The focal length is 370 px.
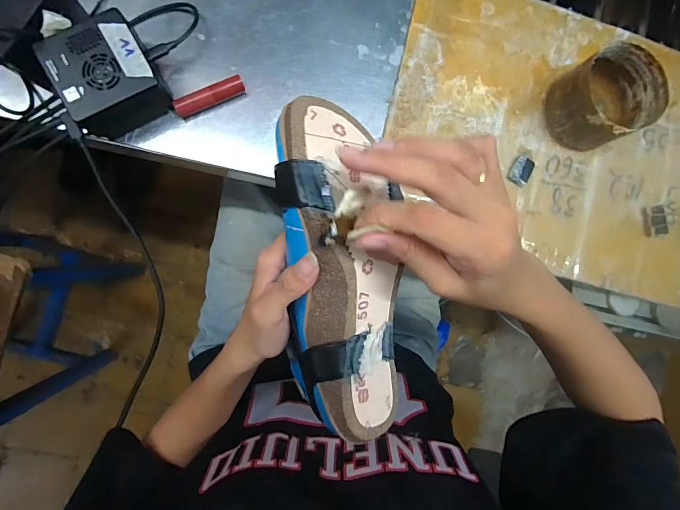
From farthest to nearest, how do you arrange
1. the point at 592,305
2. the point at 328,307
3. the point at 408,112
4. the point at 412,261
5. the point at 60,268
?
the point at 60,268, the point at 592,305, the point at 408,112, the point at 328,307, the point at 412,261

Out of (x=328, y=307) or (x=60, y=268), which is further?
(x=60, y=268)

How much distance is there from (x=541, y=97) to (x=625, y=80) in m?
0.082

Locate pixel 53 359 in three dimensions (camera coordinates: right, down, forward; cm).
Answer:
(-76.9, 28.0, 99.5)

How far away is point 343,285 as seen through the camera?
9.39 inches

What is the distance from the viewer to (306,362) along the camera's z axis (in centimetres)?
27.5

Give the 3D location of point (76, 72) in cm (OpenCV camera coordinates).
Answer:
(-21.6, -15.0, 30.4)

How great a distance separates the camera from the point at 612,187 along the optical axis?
0.402 metres

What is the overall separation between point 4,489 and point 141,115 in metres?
1.345

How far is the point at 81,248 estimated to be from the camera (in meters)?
1.092

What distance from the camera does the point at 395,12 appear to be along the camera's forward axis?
379mm

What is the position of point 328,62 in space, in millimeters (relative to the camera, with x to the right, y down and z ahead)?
(-12, -194, 374)

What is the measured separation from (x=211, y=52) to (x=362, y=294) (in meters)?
0.290

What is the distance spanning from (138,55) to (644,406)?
52.1 centimetres

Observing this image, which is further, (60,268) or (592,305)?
(60,268)

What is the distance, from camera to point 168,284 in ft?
3.878

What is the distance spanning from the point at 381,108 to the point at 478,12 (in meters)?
0.145

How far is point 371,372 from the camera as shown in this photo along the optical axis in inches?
10.44

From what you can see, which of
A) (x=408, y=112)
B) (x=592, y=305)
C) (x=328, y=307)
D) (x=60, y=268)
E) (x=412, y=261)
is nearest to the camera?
(x=412, y=261)

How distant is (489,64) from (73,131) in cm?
40.3

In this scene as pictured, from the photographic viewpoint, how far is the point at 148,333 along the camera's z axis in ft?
3.712

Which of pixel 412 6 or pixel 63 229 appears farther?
pixel 63 229

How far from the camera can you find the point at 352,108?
373mm
